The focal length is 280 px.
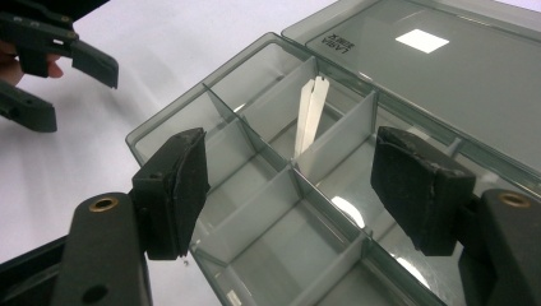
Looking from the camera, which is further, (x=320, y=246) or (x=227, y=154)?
(x=227, y=154)

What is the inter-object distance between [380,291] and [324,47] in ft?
0.631

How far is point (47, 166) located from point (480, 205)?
0.317 m

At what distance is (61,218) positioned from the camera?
21.6 cm

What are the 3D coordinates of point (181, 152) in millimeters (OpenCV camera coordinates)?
(-26, 0, 81)

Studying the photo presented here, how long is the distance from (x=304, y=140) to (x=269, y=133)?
33mm

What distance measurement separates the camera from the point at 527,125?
0.162 m

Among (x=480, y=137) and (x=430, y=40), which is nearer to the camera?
(x=480, y=137)

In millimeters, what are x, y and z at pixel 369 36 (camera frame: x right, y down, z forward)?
(85, -100, 235)

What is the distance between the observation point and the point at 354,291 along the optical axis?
141mm

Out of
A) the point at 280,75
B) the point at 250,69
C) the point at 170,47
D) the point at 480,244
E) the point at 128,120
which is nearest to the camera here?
the point at 480,244

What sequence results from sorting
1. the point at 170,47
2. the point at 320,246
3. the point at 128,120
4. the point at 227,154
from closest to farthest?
the point at 320,246
the point at 227,154
the point at 128,120
the point at 170,47

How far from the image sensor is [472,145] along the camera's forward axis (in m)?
0.127

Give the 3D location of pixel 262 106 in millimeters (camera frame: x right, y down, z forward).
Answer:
(-4, -30, 174)

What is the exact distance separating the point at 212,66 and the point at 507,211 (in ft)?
0.829

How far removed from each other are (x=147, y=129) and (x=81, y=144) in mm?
120

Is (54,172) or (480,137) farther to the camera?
(54,172)

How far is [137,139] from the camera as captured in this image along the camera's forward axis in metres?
0.183

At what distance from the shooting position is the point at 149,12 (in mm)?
368

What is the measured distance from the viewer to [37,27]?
0.206m

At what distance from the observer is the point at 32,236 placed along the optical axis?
0.214 metres

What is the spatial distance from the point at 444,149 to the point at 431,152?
74 mm

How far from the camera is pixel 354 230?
12.5 cm
